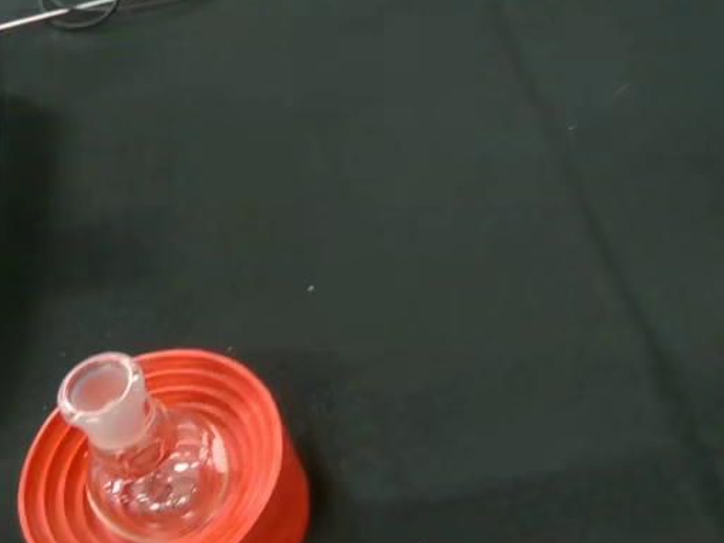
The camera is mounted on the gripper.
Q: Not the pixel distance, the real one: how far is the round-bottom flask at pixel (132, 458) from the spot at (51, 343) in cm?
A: roughly 14.2 cm
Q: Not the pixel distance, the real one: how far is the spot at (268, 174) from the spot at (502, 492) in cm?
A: roughly 21.5 cm
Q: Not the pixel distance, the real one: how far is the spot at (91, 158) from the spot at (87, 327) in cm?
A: roughly 11.8 cm
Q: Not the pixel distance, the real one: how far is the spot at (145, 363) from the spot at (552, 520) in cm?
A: roughly 16.6 cm
